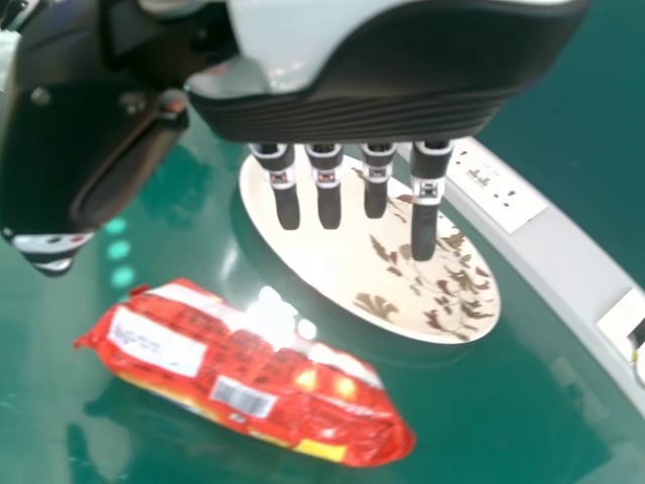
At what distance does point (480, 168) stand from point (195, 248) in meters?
0.49

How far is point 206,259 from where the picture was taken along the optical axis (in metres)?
0.26

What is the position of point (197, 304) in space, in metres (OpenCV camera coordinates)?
(-0.064, 0.027, 0.157)

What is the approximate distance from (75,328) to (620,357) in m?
0.55

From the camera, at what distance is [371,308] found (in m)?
0.29

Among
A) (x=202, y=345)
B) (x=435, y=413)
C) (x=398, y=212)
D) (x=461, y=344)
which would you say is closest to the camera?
(x=202, y=345)

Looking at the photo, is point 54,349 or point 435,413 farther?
point 435,413

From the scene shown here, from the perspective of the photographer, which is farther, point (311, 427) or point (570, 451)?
point (570, 451)

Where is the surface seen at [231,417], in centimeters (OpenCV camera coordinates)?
(-5.0, 7.9, 15.6)

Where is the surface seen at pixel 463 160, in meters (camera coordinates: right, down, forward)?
(0.201, -0.137, 0.612)

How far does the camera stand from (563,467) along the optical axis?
248 millimetres

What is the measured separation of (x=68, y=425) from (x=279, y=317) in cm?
14.7

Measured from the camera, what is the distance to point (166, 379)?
144mm

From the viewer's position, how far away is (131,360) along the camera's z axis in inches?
5.47

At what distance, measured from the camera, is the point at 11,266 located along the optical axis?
171 mm

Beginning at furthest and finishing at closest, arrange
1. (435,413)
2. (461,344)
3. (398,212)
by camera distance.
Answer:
(398,212), (461,344), (435,413)

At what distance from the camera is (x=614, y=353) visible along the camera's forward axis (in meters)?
0.40

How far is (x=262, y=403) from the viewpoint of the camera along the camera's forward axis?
150 millimetres

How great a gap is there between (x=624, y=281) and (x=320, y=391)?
50.0cm

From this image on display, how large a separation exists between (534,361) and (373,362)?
0.671 feet

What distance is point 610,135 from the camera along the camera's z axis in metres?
0.47

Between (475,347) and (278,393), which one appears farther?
(475,347)

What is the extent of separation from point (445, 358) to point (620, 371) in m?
0.29
